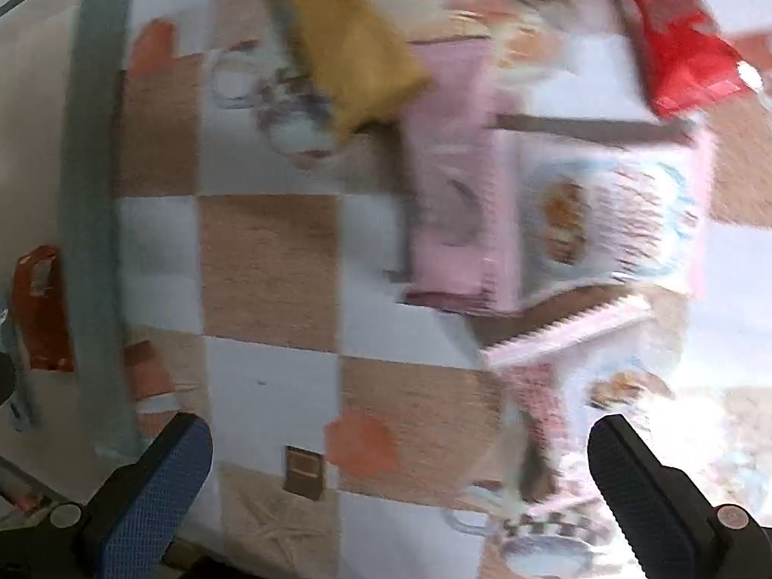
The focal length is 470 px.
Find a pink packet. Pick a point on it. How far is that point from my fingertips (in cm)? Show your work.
Where the fingertips would meet: pixel (402, 412), depth ≈ 12.9 cm
Pink packet: pixel (463, 236), depth ≈ 15.0 cm
Ahead = object depth - fingertip depth = 15.0 - 12.9 = 2.1 cm
Right of the fingertips ≈ 2.0 cm
Down from the fingertips ≈ -5.2 cm
Total distance = √(ahead² + right² + down²) = √(2.1² + 2.0² + (-5.2)²) = 6.0 cm
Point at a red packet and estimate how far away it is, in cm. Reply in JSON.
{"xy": [694, 69], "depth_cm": 11.5}
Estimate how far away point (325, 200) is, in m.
0.17
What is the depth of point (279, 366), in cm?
18.7
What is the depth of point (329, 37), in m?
0.14
